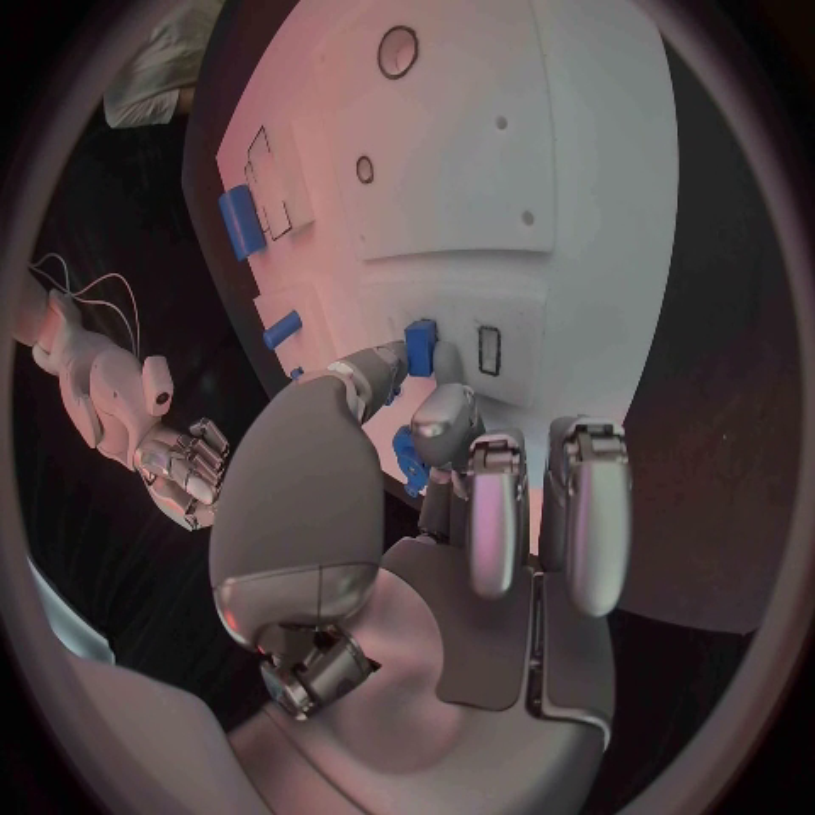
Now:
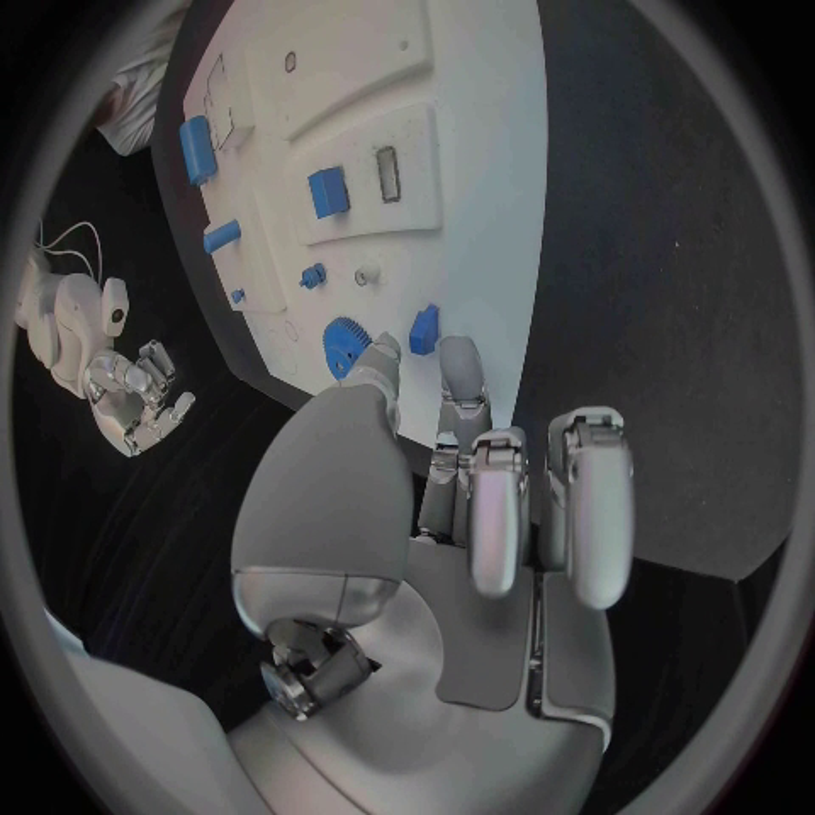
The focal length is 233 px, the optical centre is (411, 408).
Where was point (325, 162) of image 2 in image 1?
[414, 308]
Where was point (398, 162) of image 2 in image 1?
[501, 344]
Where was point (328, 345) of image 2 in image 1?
[400, 450]
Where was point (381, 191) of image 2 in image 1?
[478, 361]
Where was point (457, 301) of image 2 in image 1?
[533, 453]
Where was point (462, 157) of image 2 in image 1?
[565, 353]
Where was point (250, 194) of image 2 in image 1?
[313, 292]
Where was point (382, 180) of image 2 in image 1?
[481, 353]
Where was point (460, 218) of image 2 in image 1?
[551, 401]
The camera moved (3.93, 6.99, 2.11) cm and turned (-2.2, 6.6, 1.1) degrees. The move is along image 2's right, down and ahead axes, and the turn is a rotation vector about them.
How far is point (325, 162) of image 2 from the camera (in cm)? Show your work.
Match in image 1: (414, 308)
Lens distortion: too large to triangulate
Depth: about 10.8 cm
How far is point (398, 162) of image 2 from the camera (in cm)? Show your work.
Match in image 1: (501, 344)
Lens distortion: too large to triangulate
Depth: about 9.4 cm
